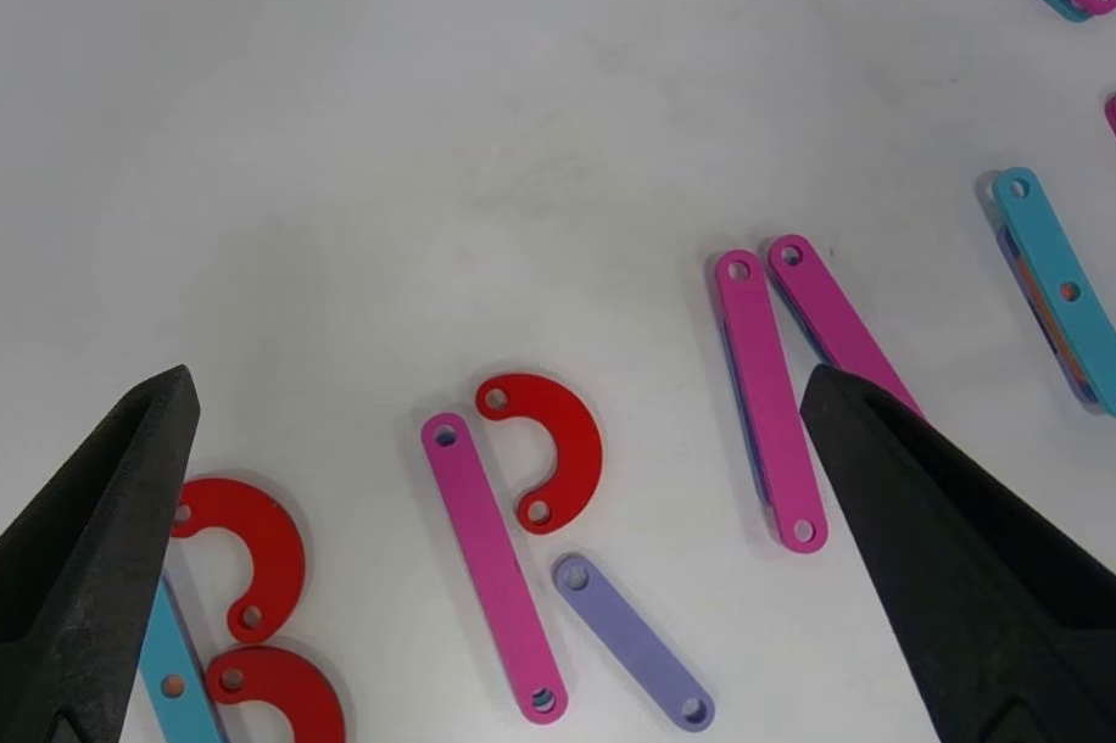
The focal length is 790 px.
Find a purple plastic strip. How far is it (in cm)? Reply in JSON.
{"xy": [676, 693], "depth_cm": 31.9}
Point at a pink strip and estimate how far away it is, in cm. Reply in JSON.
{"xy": [476, 517], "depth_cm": 31.9}
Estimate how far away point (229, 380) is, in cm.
33.3
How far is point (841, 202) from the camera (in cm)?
35.2
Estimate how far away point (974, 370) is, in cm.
34.3
